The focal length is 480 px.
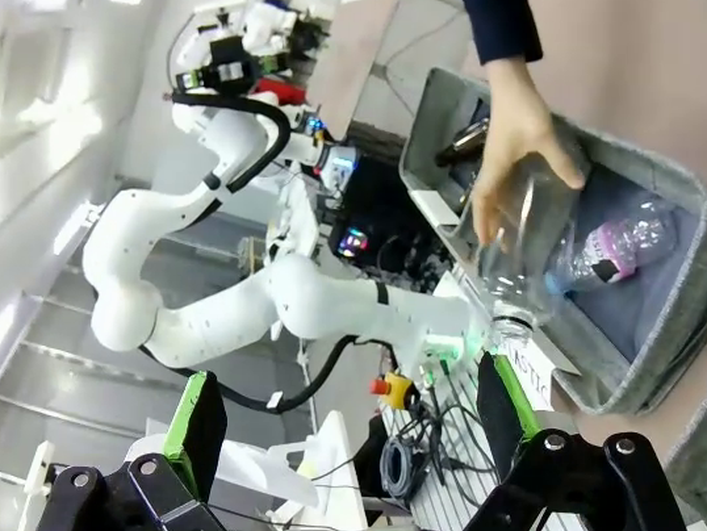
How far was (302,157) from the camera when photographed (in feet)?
6.740

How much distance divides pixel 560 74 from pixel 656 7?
19.7cm

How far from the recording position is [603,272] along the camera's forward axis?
0.454 m

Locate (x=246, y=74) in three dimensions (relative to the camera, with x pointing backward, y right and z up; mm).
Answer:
(-655, -155, 280)

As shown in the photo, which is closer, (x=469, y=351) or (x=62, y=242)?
(x=469, y=351)

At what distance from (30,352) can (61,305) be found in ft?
2.097

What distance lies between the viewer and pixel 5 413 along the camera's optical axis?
100.46 inches

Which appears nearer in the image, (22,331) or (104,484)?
(104,484)

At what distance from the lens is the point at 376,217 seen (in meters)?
2.389

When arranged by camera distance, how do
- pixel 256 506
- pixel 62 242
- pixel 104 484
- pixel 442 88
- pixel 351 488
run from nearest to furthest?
pixel 104 484, pixel 442 88, pixel 351 488, pixel 256 506, pixel 62 242

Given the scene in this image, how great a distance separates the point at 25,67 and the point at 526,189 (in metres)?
3.086

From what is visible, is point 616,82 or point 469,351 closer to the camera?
point 616,82

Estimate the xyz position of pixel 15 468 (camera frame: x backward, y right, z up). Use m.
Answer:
(-2.300, -2.115, -1.291)

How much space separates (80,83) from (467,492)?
159.45 inches

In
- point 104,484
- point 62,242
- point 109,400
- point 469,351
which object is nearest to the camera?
point 104,484

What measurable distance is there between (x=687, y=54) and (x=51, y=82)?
363.2 centimetres

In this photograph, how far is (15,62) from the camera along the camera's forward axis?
2.171 m

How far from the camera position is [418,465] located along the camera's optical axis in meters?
0.953

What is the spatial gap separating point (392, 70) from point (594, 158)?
1.539 metres

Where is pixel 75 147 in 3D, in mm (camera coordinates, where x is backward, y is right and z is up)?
(-3716, -2473, 1056)

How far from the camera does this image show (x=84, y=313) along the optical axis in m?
3.689

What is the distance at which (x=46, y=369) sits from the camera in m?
3.029

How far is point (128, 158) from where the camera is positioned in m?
5.561
